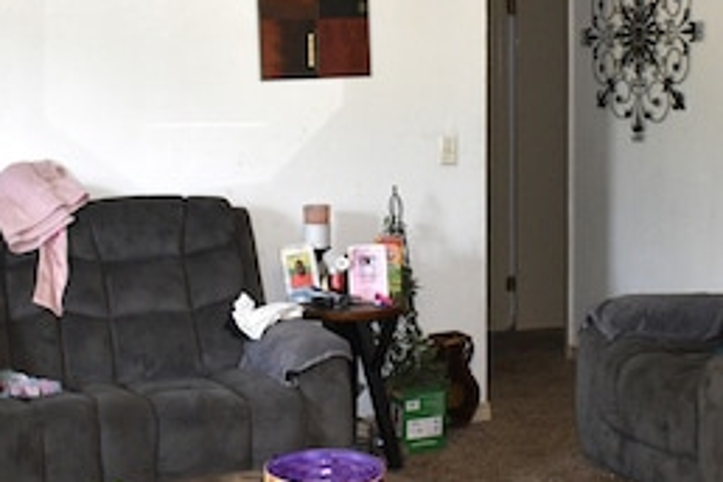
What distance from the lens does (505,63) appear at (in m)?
7.27

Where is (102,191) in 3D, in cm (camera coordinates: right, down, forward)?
(-94, -18, 508)

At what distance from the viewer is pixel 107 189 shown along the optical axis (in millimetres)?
5089

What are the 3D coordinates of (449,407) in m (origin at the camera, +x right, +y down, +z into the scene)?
(0.35, 0.65, 5.50)

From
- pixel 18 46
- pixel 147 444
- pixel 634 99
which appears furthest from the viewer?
pixel 634 99

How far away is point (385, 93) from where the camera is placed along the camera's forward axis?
5.46 metres

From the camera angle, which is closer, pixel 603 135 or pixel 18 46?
pixel 18 46

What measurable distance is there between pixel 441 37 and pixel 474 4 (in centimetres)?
20

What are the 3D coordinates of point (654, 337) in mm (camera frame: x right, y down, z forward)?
(1053, 346, 4960)

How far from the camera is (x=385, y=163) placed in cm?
549

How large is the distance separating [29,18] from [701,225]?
9.47 ft

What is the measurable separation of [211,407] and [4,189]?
3.68 feet

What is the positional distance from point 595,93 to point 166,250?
104 inches

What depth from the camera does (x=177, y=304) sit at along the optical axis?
4.69 meters

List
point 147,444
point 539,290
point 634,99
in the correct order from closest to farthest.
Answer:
1. point 147,444
2. point 634,99
3. point 539,290

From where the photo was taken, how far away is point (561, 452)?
520cm

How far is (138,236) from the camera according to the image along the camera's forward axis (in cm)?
474

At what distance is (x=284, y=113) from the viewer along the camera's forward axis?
5314 millimetres

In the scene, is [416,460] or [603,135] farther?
[603,135]

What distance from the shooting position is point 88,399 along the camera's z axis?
4.12 meters

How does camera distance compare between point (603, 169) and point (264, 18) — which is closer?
point (264, 18)

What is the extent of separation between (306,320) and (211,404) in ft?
2.04

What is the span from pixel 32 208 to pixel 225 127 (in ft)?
3.05
